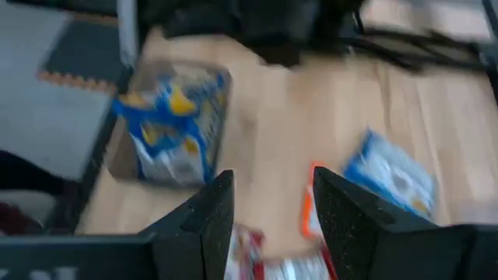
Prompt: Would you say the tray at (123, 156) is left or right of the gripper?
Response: Left

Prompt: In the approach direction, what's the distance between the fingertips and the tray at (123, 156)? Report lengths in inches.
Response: 11 inches

